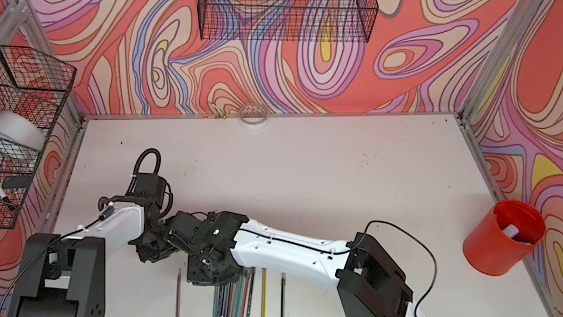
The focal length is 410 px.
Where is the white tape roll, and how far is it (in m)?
(14, 126), 0.759 m
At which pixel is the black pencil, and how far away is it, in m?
(283, 284), 0.896 m
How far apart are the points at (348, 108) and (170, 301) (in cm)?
75.0
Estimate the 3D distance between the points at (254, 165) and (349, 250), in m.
0.59
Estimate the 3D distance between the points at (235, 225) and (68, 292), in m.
0.27
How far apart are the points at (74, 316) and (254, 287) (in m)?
0.49
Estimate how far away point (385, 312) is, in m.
0.55
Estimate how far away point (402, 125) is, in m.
1.22
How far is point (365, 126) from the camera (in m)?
1.21
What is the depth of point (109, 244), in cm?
56.9
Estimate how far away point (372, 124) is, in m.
1.22
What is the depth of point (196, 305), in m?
0.87
